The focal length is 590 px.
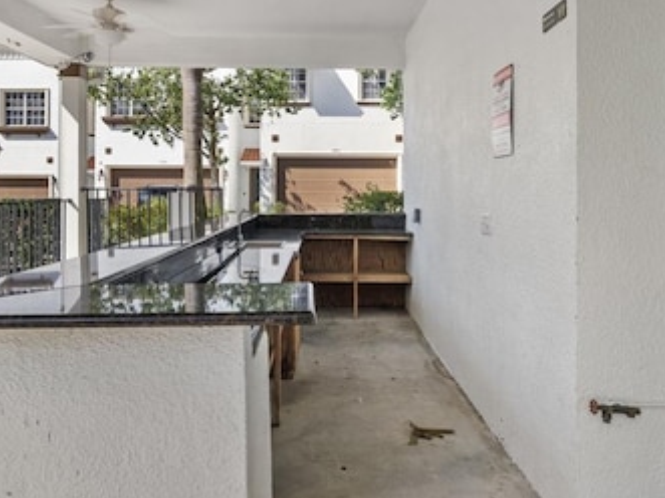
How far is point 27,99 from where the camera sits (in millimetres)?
13634

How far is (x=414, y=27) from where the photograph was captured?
5.29 m

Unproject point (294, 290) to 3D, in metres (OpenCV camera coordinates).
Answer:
(-0.10, 0.10, 1.53)

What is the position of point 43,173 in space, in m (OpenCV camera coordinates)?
(-6.84, -1.79, 13.50)

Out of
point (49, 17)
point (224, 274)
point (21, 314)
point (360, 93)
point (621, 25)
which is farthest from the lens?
point (360, 93)

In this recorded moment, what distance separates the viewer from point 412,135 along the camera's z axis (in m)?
5.63

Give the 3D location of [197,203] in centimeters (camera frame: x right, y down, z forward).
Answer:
(-123, -42, 527)

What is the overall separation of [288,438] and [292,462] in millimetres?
275

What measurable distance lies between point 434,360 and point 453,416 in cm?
112

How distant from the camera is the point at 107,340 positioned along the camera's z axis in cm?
142

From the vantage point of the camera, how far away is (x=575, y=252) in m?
2.08

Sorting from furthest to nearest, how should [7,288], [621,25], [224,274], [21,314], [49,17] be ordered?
[49,17], [224,274], [621,25], [7,288], [21,314]

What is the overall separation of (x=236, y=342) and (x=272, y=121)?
465 inches

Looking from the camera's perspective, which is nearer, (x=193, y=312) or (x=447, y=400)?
(x=193, y=312)

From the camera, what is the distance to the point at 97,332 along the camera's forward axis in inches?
55.6

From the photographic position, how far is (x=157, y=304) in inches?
55.7

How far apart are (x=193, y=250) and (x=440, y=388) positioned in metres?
1.87

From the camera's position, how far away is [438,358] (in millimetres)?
4491

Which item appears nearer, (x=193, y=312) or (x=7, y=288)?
(x=193, y=312)

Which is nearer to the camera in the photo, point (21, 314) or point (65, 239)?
point (21, 314)

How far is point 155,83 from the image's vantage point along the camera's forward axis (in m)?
10.3

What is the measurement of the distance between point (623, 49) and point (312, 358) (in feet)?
10.3

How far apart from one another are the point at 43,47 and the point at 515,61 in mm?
4350
